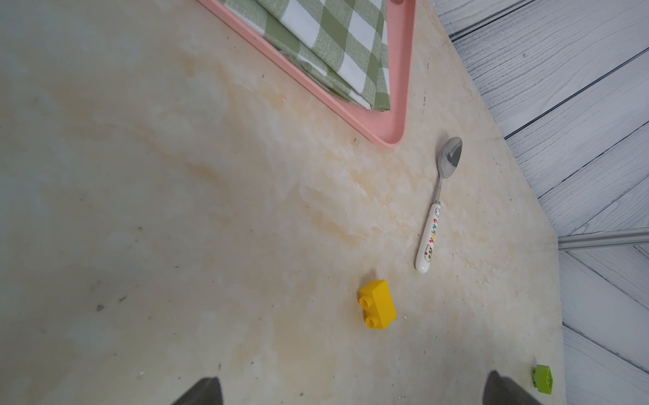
Compute the depth of the spot at column 222, row 75 in camera coordinates. Report lengths in inches. No need to be exact. 7
Camera distance of the spot at column 36, row 292, in inches? No need to be exact. 4
Can you tell how far the spot at column 424, row 61 is from the camera, in inches? No need to be exact. 14
How far off is the spot at column 354, row 198 from whoever took this picture, in inches? No need to be exact. 9
